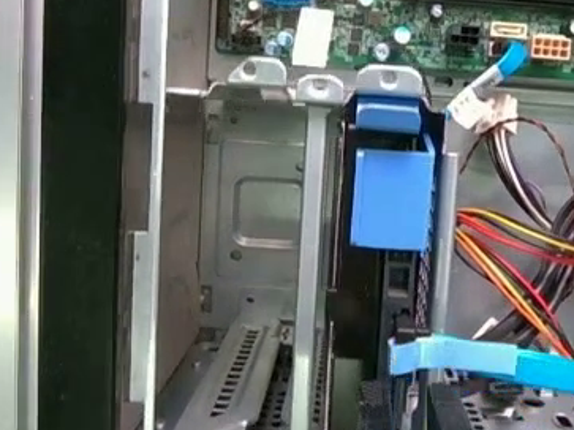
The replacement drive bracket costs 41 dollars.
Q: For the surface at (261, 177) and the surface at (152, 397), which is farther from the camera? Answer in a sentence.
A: I think the surface at (261, 177).
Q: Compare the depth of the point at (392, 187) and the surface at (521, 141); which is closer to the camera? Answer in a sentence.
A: The closer one is the point at (392, 187).
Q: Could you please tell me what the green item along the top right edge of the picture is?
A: It is a green circuit board with electronic components and connectors on it.
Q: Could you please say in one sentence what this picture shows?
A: It shows the inside of an opened desktop computer, with its metal frame, a blue plastic part and cables in view.
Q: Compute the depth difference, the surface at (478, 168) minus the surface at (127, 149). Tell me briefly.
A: Around 6.0in, I think.
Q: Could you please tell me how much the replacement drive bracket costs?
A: The replacement drive bracket costs 41 dollars.
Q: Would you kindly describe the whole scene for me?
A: The view looks into an open metal computer case with silver brackets and an empty bay. A bright blue plastic part sits in a dark drive area near the middle, and part of a circuit board is visible at the top. Bundles of coloured wires and light blue cable pieces are on the right.
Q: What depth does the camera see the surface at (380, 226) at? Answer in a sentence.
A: I'd estimate 6.6in.
